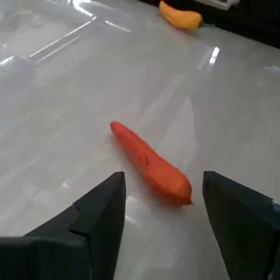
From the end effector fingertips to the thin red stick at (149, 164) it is 12 millimeters.
